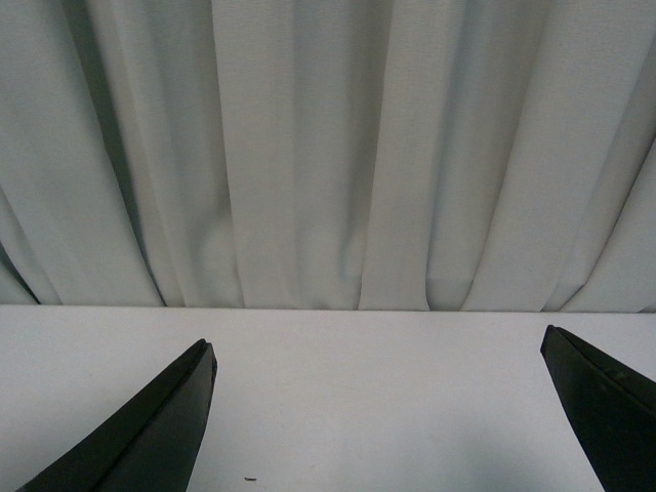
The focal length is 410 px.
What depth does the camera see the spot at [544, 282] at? 46.1 centimeters
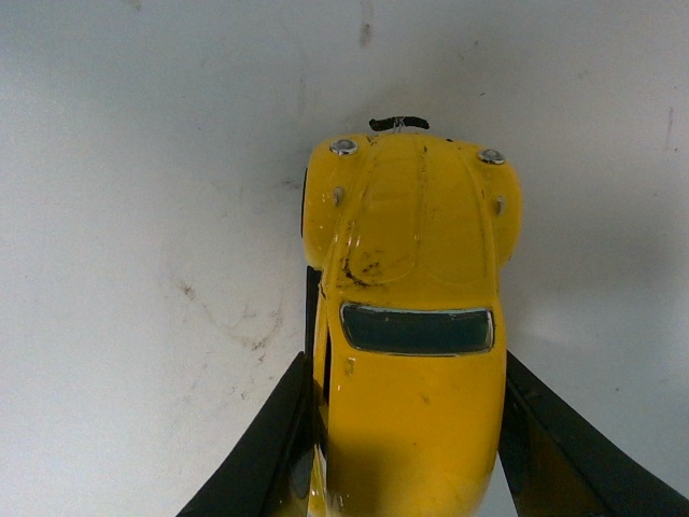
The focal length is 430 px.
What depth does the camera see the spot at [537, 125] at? 10.8 centimeters
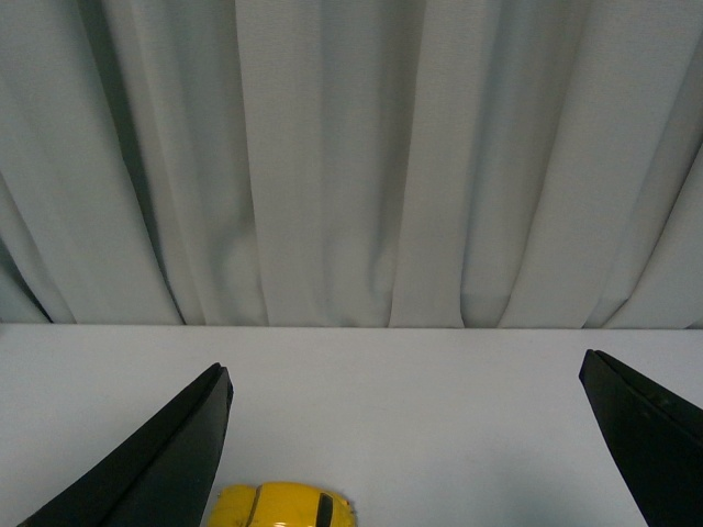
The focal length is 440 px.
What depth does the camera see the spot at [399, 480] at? 35.7 centimeters
